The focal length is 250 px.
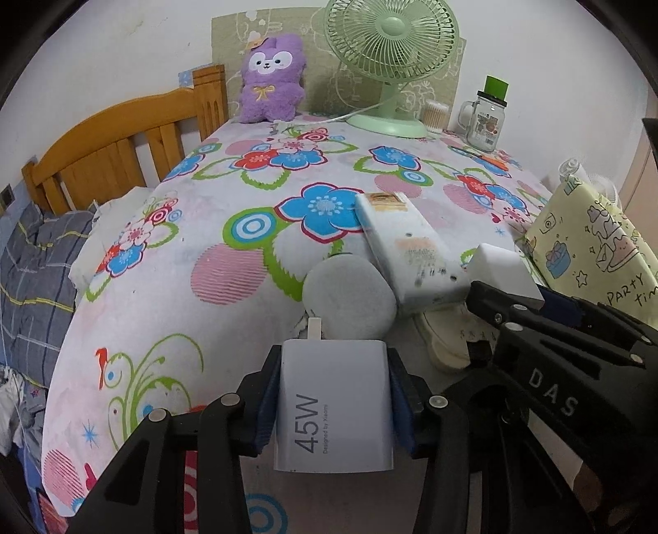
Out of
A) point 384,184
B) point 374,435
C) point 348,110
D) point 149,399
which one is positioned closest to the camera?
point 374,435

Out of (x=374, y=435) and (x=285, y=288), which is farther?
(x=285, y=288)

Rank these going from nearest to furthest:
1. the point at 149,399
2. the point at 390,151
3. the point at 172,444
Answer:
the point at 172,444
the point at 149,399
the point at 390,151

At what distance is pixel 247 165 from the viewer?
27.6cm

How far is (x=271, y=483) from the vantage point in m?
0.086

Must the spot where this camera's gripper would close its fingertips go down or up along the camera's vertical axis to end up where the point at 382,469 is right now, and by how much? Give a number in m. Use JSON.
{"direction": "down", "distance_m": 0.032}

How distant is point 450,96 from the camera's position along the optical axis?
0.448 metres

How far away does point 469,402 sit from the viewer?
101mm

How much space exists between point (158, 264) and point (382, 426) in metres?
0.189

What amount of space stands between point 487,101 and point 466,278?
51.6 cm

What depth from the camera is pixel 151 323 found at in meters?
0.132

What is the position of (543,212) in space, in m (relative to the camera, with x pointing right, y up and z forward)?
(0.201, 0.071, 0.170)

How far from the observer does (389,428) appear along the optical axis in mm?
83

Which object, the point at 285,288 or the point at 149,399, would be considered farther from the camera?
the point at 285,288

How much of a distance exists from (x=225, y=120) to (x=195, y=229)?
0.450 meters

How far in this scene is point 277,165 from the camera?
0.274 metres

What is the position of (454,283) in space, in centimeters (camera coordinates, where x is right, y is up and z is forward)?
(6.8, 0.2, 12.9)

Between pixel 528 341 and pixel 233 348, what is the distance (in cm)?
13.6

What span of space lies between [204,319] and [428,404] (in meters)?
0.129

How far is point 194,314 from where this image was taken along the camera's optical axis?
0.460 feet

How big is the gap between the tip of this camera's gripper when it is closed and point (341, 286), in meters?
0.036

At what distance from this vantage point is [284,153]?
30.1 cm

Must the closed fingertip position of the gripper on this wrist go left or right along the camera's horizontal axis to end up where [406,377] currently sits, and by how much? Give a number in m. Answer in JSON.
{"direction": "right", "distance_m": 0.029}

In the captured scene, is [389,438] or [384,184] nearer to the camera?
[389,438]

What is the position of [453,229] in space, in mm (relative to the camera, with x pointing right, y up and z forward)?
(114, 55, 214)

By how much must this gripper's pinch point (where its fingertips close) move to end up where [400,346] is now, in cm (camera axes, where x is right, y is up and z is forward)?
(3.9, 0.1, 0.6)

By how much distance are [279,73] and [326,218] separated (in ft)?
1.282
